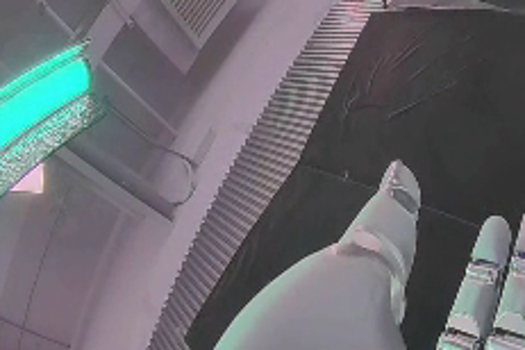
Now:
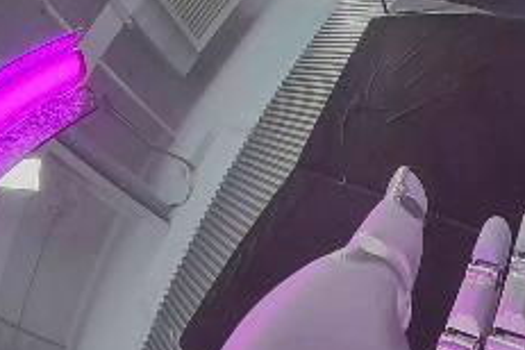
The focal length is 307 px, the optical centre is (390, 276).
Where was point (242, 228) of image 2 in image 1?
[245, 225]
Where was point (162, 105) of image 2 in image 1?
[163, 103]
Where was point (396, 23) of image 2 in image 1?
[396, 19]
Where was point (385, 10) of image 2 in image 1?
[384, 5]
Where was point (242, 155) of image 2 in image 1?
[243, 152]
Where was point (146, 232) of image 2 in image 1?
[149, 231]
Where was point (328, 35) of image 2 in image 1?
[328, 30]
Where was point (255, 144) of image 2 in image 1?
[257, 141]
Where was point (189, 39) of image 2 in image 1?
[189, 37]
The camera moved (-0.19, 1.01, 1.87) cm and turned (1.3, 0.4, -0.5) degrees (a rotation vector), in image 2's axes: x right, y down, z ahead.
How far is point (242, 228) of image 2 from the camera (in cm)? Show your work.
Same point in image 1: (245, 225)
Lens distortion: too large to triangulate
Depth ≈ 124.3 cm
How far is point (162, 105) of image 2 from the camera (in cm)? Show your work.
Same point in image 1: (163, 103)
Lens distortion: too large to triangulate
Depth ≈ 164.9 cm
